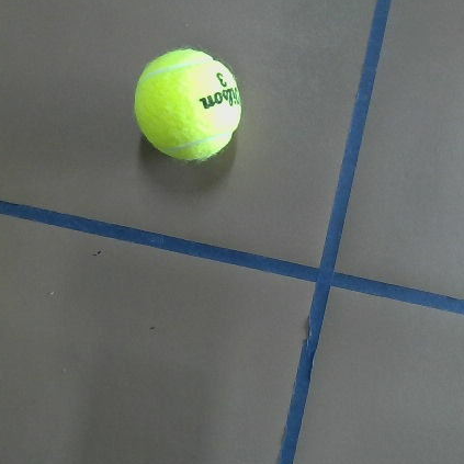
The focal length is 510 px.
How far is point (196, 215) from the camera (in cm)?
35.8
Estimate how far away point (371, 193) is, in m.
0.358
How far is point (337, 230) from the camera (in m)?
0.356
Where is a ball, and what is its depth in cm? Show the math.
Pixel: (187, 94)
Opposite edges: (188, 48), (188, 160)
Size in the image = 160 - 48 = 112 px
True size ≈ 6.7 cm
Depth = focal length * true size / size in the image = 510 * 6.7 / 112 = 30.5 cm
